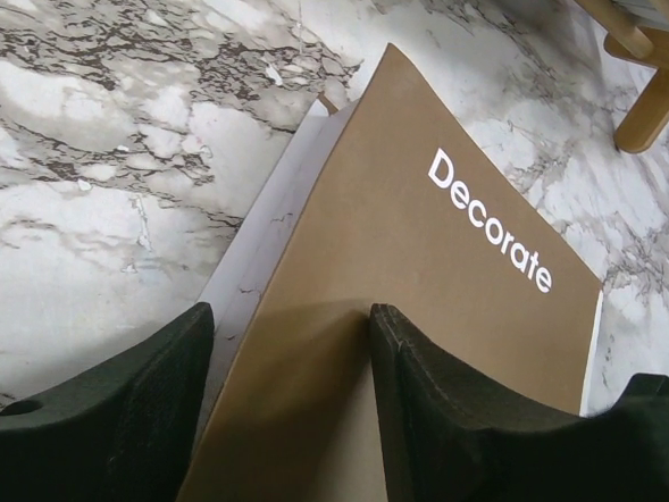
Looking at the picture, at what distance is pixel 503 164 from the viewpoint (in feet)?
1.000

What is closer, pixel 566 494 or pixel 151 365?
pixel 566 494

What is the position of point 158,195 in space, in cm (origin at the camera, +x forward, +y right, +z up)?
(15.4, -5.6, 1.7)

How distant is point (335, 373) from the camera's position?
140mm

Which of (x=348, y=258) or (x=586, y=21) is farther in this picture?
(x=586, y=21)

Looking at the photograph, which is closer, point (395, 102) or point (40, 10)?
point (40, 10)

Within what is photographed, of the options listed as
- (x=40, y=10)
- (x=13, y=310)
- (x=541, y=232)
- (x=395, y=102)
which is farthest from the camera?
(x=541, y=232)

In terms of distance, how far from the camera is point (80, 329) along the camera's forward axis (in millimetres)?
131

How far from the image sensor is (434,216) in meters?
0.179

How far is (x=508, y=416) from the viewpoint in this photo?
68mm

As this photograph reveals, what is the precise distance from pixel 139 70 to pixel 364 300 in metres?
0.105

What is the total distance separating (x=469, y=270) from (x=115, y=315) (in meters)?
0.126

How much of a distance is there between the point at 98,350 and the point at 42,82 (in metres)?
0.079

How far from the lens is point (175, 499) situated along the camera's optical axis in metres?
0.105

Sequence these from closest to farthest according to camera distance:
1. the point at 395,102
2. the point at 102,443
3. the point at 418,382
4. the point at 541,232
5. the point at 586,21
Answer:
1. the point at 102,443
2. the point at 418,382
3. the point at 395,102
4. the point at 541,232
5. the point at 586,21

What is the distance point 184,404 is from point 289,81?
0.139 meters

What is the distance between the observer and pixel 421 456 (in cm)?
8.8

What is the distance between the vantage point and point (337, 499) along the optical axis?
0.135 metres

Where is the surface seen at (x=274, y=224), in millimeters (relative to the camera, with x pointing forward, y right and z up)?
(167, -21, 9)

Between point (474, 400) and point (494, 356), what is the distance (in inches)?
5.00

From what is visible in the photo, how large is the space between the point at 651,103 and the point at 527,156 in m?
0.185

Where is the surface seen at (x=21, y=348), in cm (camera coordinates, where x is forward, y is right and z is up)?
(12.1, -8.0, -2.5)

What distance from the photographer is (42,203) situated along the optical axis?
0.432 feet
